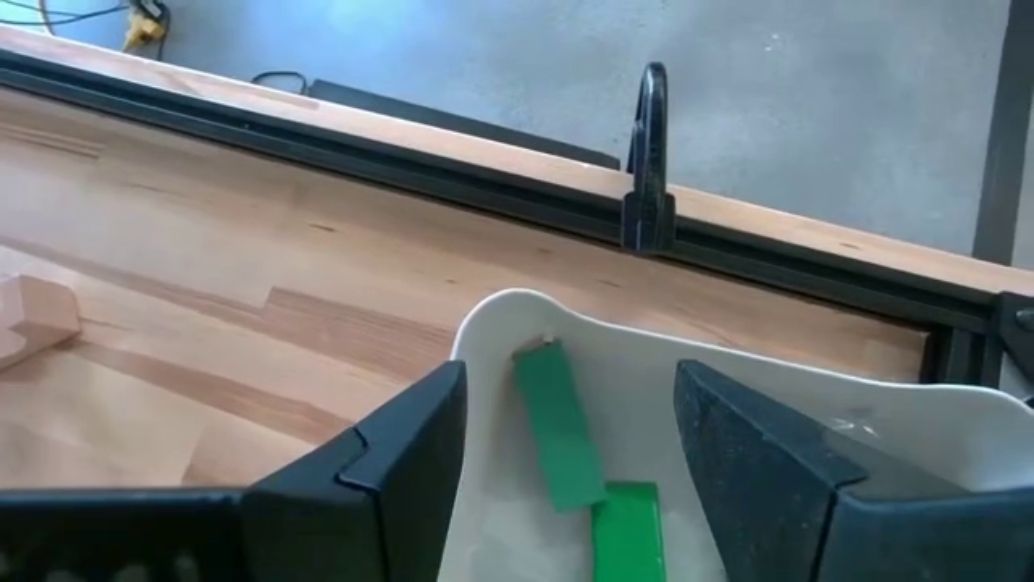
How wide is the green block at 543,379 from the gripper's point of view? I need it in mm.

25 mm.

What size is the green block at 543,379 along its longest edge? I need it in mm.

73 mm.

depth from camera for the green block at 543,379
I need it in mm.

246 mm.

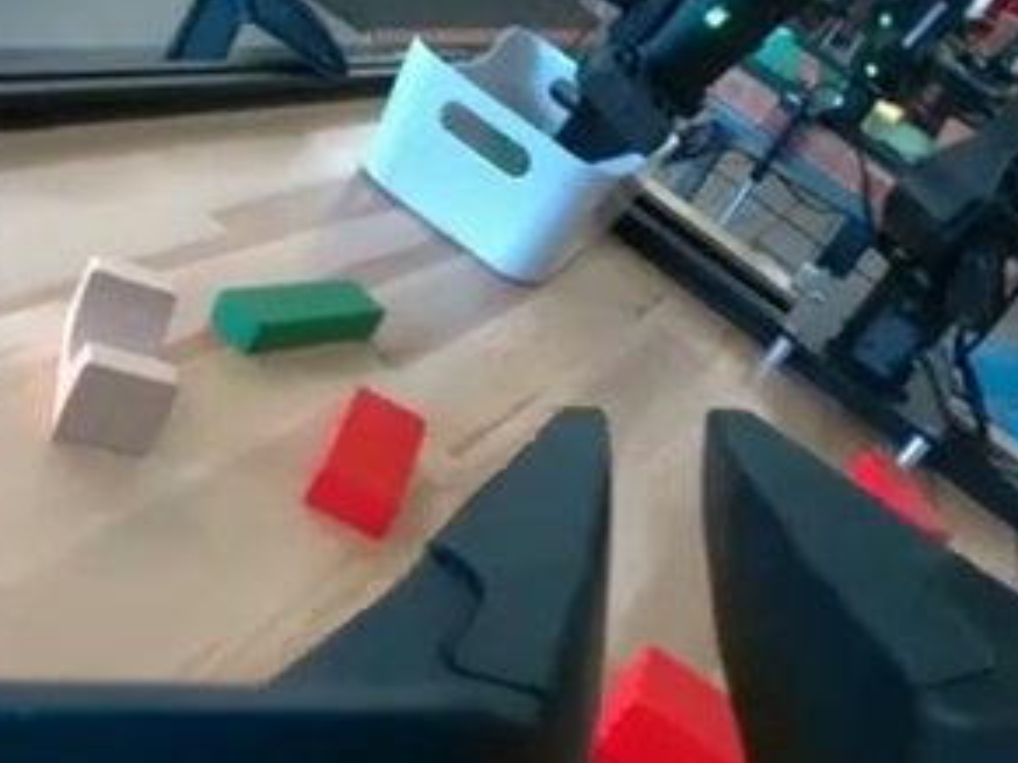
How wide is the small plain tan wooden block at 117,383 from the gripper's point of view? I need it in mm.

31 mm.

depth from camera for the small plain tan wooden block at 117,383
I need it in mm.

343 mm.

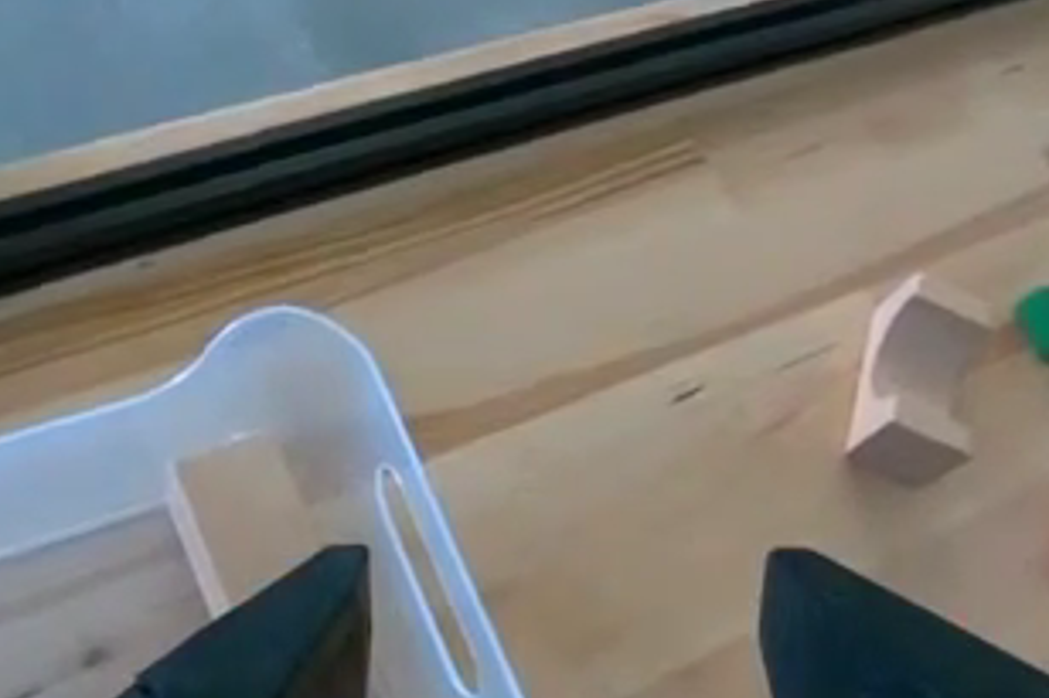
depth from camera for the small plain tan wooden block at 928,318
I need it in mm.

371 mm.

